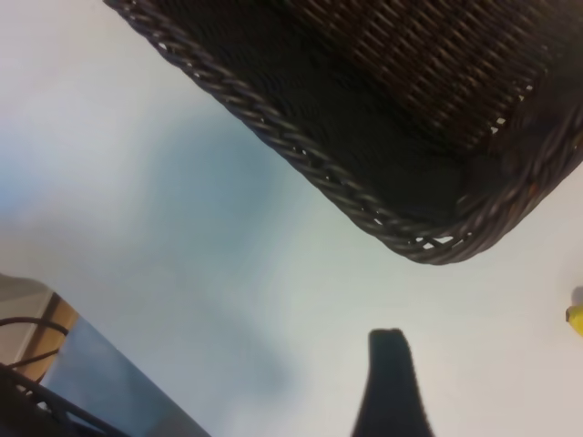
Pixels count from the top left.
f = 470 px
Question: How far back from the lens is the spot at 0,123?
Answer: 369mm

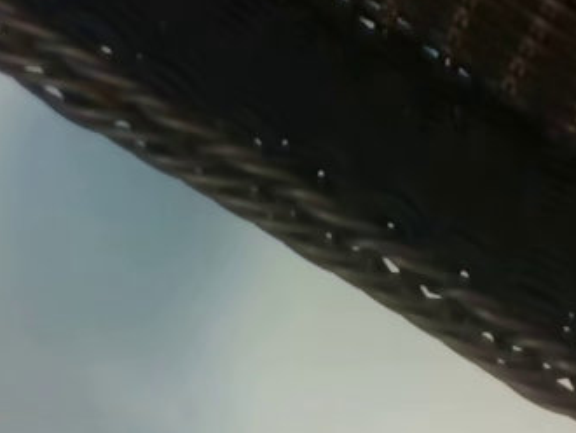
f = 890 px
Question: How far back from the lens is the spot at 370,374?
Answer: 284mm

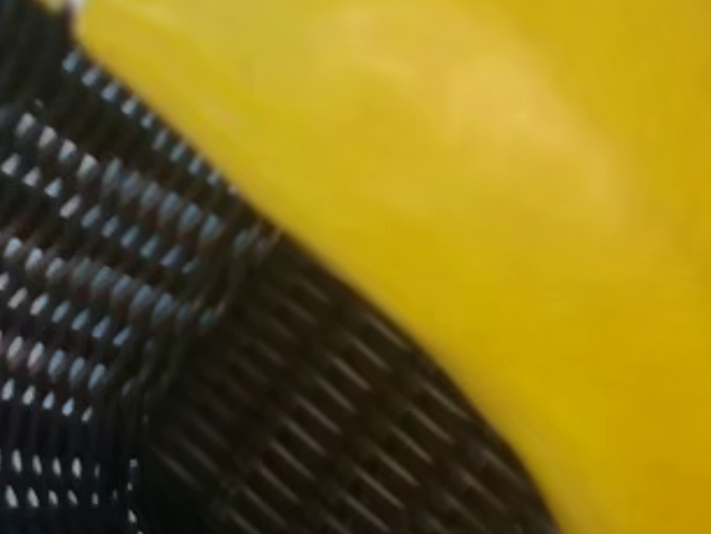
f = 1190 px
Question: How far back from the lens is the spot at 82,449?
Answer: 255mm

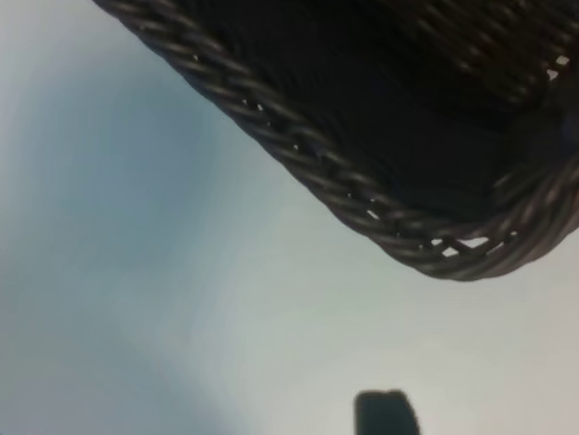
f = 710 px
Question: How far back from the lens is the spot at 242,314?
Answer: 294mm

